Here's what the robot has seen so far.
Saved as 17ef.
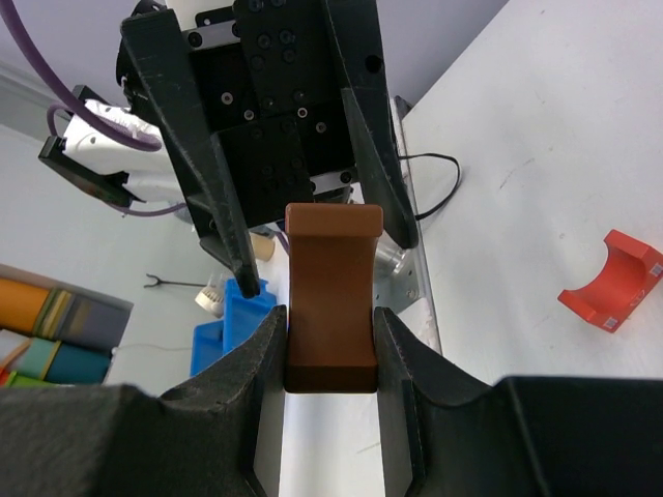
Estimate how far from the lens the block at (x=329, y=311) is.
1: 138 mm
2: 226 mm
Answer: 1
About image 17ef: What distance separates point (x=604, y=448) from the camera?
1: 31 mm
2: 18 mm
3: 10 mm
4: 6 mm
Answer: 1
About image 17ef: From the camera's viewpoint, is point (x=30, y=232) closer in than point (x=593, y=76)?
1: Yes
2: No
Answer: 2
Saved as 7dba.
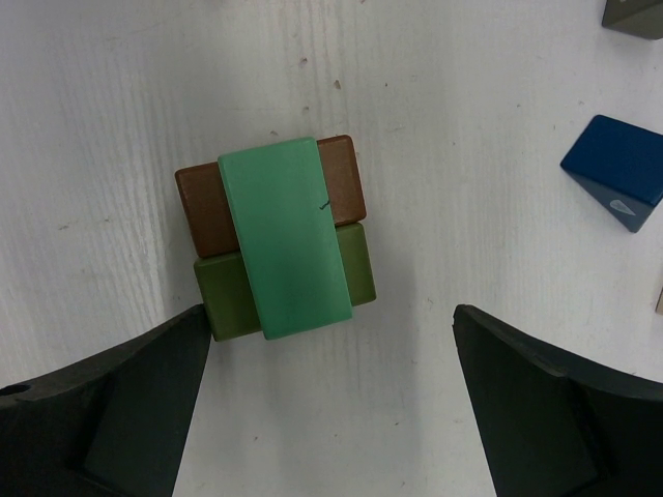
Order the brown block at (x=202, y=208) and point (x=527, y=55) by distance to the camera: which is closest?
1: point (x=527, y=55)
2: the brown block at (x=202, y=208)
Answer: 2
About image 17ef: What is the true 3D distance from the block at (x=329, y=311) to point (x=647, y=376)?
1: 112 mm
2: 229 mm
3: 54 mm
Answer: 2
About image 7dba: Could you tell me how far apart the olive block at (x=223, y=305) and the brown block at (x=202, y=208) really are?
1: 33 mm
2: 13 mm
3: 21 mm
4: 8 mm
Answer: 1
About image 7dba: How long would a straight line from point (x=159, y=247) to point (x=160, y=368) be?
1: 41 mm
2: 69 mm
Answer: 2
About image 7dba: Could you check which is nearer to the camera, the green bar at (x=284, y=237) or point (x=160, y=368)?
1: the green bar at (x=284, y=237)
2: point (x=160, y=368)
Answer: 2
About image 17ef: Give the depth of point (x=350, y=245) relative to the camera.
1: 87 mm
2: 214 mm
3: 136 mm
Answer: 3
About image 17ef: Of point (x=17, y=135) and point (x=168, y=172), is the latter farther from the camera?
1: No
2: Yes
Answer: 1
